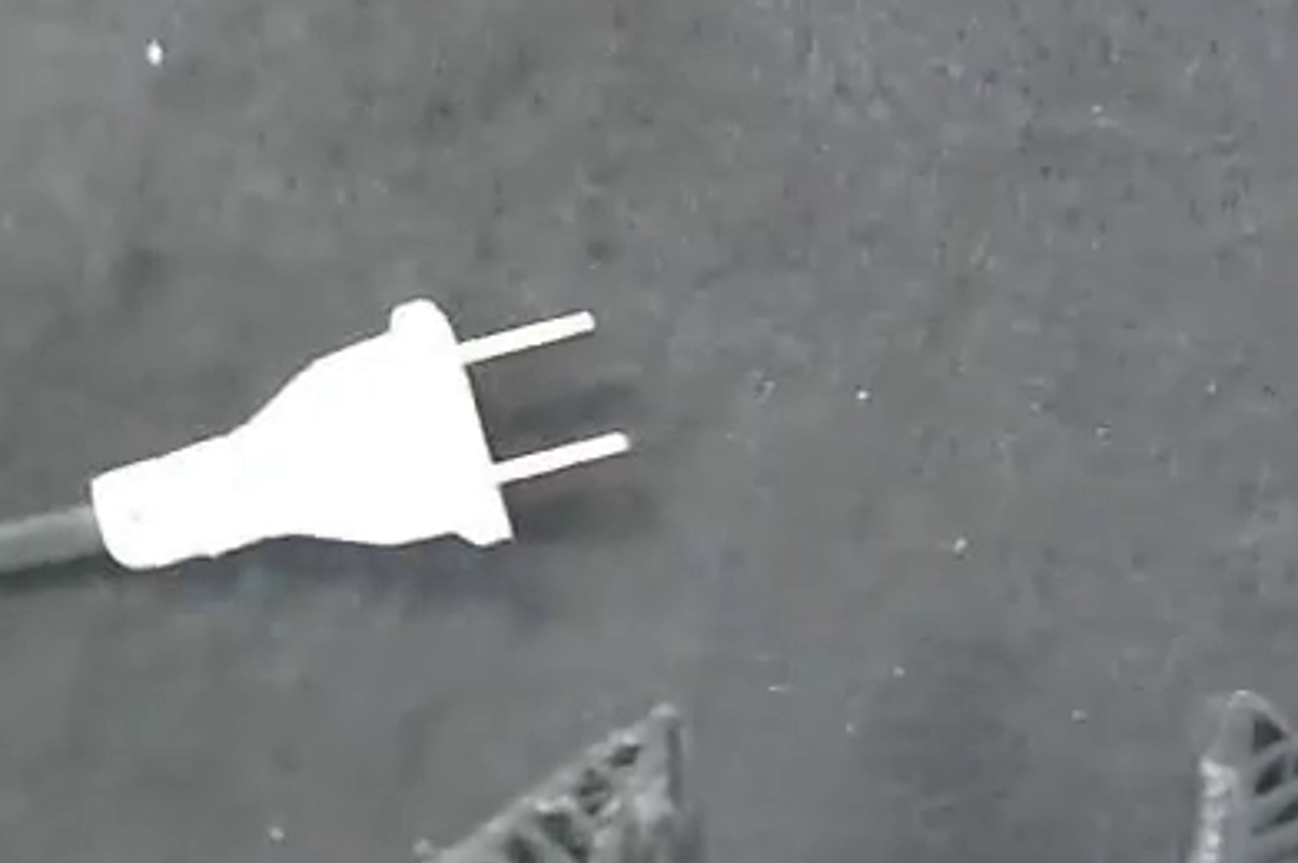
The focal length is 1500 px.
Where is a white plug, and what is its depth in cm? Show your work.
Location: (370, 453)
Edges: (353, 346), (365, 542)
Size in pixels = √((365 - 353)² + (542 - 346)²) = 196 px
Real size ≈ 2.1 cm
Distance = focal length × real size / size in pixels = 1500 × 2.1 / 196 = 16.1 cm
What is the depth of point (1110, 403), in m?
0.16
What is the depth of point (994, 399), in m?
0.16
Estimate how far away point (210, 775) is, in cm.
15.3
